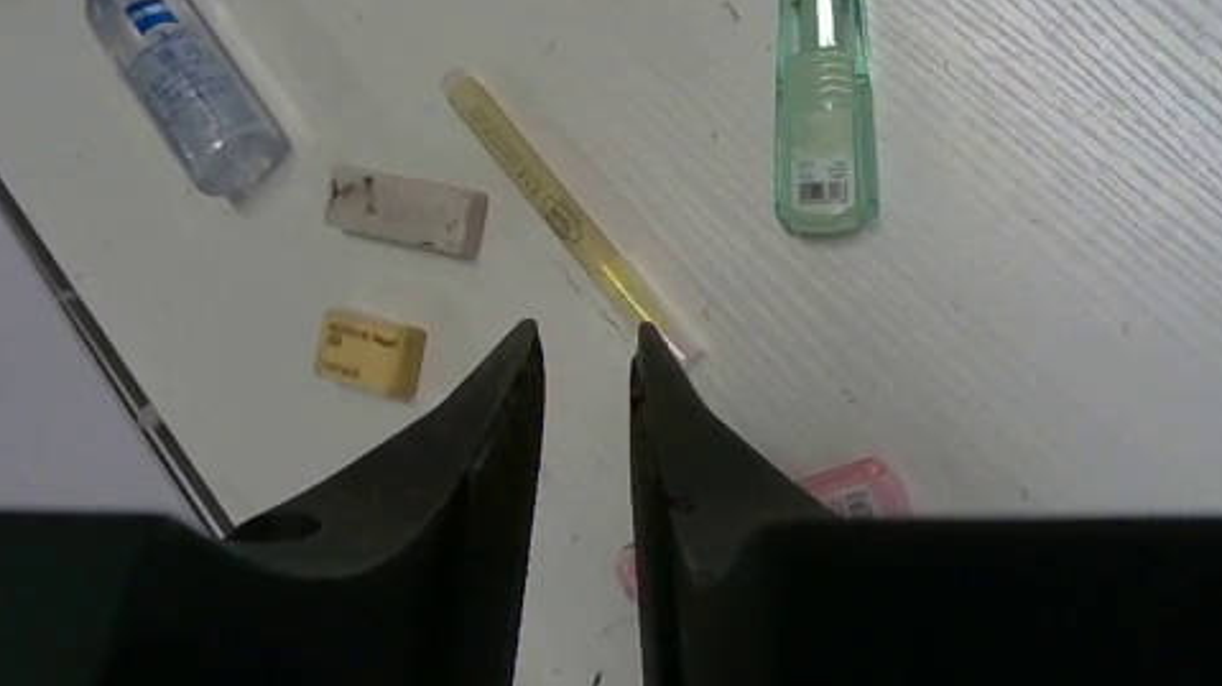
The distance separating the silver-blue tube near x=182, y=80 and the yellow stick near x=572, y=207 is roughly 14.5 centimetres.
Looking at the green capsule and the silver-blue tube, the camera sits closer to the green capsule.
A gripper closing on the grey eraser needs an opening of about 2.2 centimetres.
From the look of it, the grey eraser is 31.8 centimetres from the camera.
